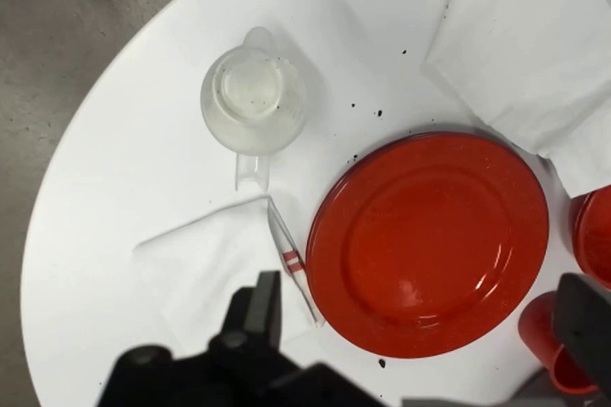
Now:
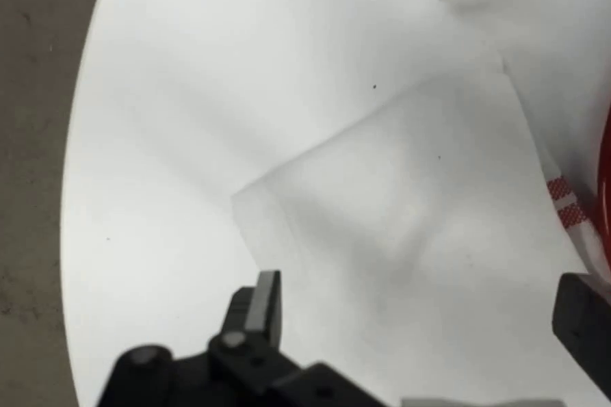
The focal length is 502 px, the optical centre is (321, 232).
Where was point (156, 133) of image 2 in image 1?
[87, 216]
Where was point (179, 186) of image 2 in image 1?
[99, 243]
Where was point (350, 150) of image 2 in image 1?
[195, 233]
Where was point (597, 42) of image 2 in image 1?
[310, 196]
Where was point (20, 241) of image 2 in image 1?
out of view
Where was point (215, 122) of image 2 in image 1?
[122, 213]
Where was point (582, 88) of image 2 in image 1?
[303, 214]
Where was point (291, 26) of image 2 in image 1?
[167, 173]
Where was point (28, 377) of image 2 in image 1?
out of view
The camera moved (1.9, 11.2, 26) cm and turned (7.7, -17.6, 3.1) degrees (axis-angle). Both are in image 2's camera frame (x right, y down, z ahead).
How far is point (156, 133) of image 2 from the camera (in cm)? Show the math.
Match in image 1: (87, 216)
Lens distortion: small
Without the rotation = (87, 216) rotated by (-7.7, 17.6, -3.1) degrees = (256, 290)
Disparity in y = 290 - 133 = 157 px
Pixels from centre = 290 - 232 = 58 px
Depth = (focal length × move down - pixels from centre × move ahead) / disparity = (502 × 11.2 - 58 × 26) / 157 = (5622.4 - 1508) / 157 = 4114.4 / 157 = 26.2 cm
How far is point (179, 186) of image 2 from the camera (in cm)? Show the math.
Match in image 1: (99, 243)
Lens distortion: small
Without the rotation = (99, 243) rotated by (-7.7, 17.6, -3.1) degrees = (267, 315)
Disparity in y = 315 - 186 = 129 px
Pixels from centre = 315 - 232 = 83 px
Depth = (focal length × move down - pixels from centre × move ahead) / disparity = (502 × 11.2 - 83 × 26) / 129 = (5622.4 - 2158) / 129 = 3464.4 / 129 = 26.9 cm
